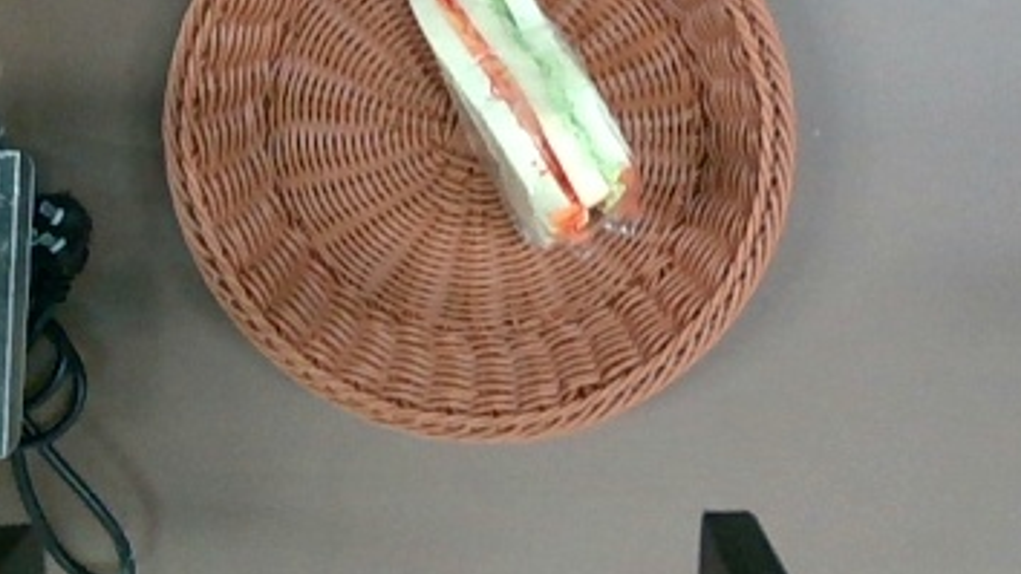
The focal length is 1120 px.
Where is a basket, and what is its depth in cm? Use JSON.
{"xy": [330, 168], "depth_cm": 56.9}
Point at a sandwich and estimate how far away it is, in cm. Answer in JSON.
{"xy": [523, 93], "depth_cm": 49.9}
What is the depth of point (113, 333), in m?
0.605
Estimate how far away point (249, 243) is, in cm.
54.9
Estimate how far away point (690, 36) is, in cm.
54.4
